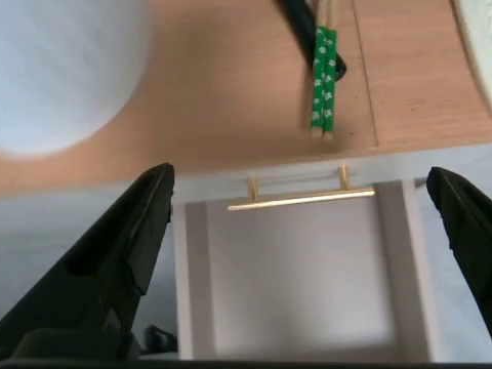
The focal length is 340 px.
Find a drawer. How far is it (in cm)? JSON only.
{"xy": [305, 290], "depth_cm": 59.3}
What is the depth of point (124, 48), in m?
0.24
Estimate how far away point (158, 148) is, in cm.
23.6
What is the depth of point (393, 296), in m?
0.58
